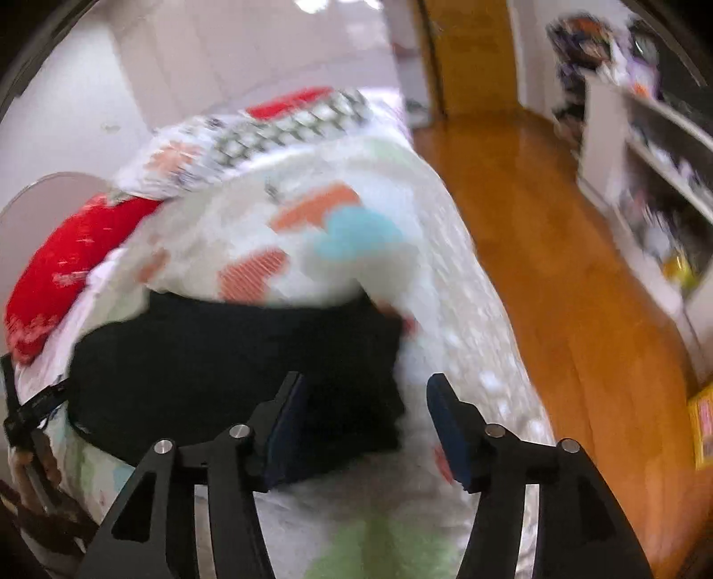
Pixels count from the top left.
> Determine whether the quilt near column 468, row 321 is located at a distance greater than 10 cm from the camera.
Yes.
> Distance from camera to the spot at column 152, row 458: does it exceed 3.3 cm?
Yes.
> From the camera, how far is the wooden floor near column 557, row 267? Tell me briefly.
It's 82.6 cm away.
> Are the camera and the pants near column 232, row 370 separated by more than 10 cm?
Yes.
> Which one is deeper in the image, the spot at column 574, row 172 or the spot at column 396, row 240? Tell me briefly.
The spot at column 574, row 172.
